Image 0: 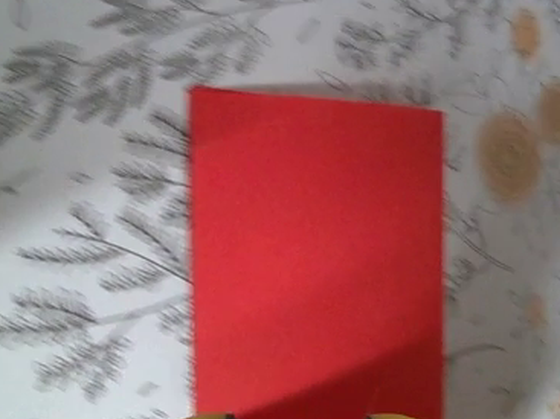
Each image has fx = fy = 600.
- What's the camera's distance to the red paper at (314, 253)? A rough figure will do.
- 19 centimeters
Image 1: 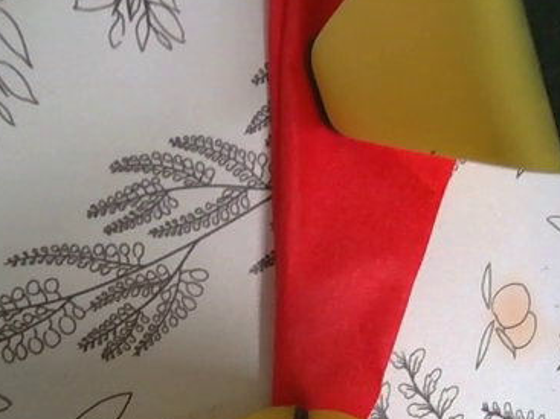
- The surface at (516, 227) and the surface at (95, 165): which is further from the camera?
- the surface at (516, 227)
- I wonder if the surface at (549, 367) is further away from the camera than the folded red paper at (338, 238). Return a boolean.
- true
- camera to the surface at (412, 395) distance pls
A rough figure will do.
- 11 centimeters
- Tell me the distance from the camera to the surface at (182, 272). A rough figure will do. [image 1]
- 9 centimeters
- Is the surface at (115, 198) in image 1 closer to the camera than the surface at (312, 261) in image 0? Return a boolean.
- true
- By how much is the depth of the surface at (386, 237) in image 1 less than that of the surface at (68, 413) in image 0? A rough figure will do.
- 5 centimeters
